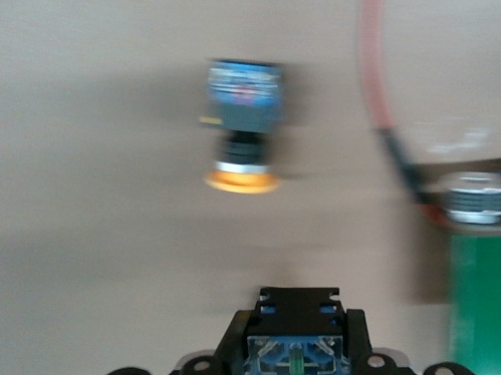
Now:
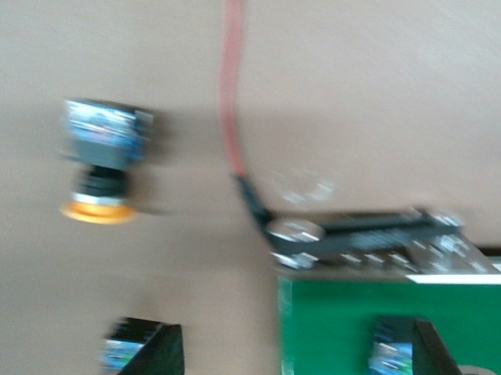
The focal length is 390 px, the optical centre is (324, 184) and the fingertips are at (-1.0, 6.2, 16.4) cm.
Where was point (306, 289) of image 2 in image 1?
[492, 246]
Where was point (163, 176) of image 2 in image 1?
[300, 138]
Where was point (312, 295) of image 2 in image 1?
[499, 252]
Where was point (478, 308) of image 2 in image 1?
out of view
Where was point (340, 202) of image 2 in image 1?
[493, 149]
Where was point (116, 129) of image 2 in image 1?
[260, 88]
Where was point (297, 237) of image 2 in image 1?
[488, 189]
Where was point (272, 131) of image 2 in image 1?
[419, 77]
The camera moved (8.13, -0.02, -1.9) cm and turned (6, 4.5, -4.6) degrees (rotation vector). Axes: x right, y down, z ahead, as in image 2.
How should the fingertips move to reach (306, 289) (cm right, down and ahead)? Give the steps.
Match in image 1: (492, 246)
Lens distortion: small
Corrected for the turn = (492, 246) rotated by (-6, -4.5, 4.6) degrees = (453, 298)
Parallax in x = 453 − 306 = 147 px
Pixels from centre = 453 − 324 = 129 px
Depth = (focal length × move right − pixels from centre × move ahead) / parallax = (390 × 8.13 − 129 × (-1.9)) / 147 = (3170.7 − (-245.1)) / 147 = 3415.8 / 147 = 23.2 cm
Right of the camera = (x − centre x) × depth / focal length = (306 − 324) × 23.2 / 390 = -1.1 cm
Down from the camera = (y − centre y) × depth / focal length = (289 − 184) × 23.2 / 390 = 6.2 cm
From the fingertips = (right, down, depth) − fingertips = (-1.1, 6.2, 23.2) − (-1.0, 6.2, 16.4) = (-0.1, 0.0, 6.8) cm
Would the fingertips close on that exact spot? no
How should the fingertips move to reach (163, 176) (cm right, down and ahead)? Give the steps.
Match in image 1: (300, 138)
Lens distortion: small
Corrected for the turn = (300, 138) rotated by (-6, -4.5, 4.6) degrees = (271, 176)
Parallax in x = 271 − 163 = 108 px
Pixels from centre = 271 − 324 = -53 px
Depth = (focal length × move right − pixels from centre × move ahead) / parallax = (390 × 8.13 − (-53) × (-1.9)) / 108 = (3170.7 − 100.7) / 108 = 3070 / 108 = 28.4 cm
Right of the camera = (x − centre x) × depth / focal length = (163 − 324) × 28.4 / 390 = -11.7 cm
Down from the camera = (y − centre y) × depth / focal length = (176 − 184) × 28.4 / 390 = -0.6 cm
From the fingertips = (right, down, depth) − fingertips = (-11.7, -0.6, 28.4) − (-1.0, 6.2, 16.4) = (-10.7, -6.8, 12.0) cm
Would the fingertips close on that exact spot? no
